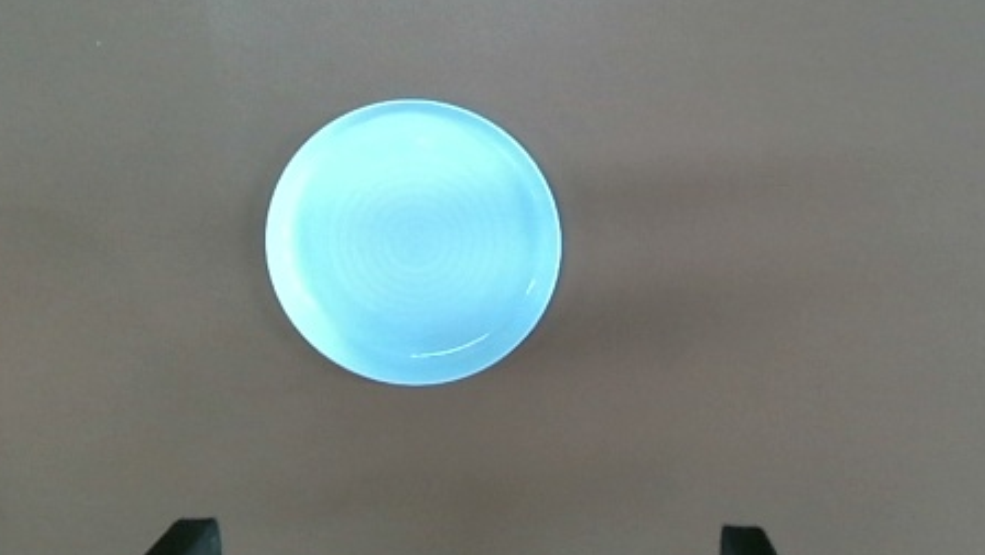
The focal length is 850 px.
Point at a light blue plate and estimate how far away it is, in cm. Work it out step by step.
Location: (413, 233)
Edges: (266, 243), (560, 243)
Apparent span = 560 - 266 = 294 px
Real span ~ 18.5 cm
Depth = focal length * real span / apparent span = 850 * 18.5 / 294 = 53.5 cm
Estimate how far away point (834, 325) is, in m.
0.586
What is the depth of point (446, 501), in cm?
59.5
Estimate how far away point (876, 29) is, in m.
0.544
